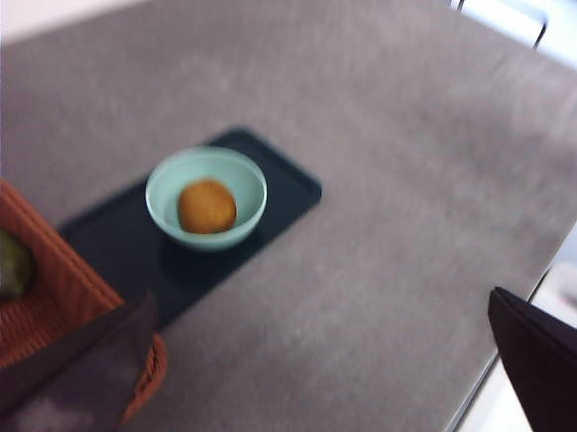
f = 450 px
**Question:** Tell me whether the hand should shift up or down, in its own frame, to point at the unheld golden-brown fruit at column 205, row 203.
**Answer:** down

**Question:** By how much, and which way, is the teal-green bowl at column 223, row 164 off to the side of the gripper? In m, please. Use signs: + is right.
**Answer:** -0.118

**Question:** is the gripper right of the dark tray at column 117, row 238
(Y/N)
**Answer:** Y

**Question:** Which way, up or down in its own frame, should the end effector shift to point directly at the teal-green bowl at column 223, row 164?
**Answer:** down

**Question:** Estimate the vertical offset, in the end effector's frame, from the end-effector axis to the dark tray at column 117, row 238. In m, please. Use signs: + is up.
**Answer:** -0.141

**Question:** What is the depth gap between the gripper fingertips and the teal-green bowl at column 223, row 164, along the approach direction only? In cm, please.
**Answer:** 39.1

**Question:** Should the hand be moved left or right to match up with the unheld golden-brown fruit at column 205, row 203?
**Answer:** left

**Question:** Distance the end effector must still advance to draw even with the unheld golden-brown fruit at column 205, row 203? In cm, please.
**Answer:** 32.9

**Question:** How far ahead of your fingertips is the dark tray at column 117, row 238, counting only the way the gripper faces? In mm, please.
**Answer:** 329

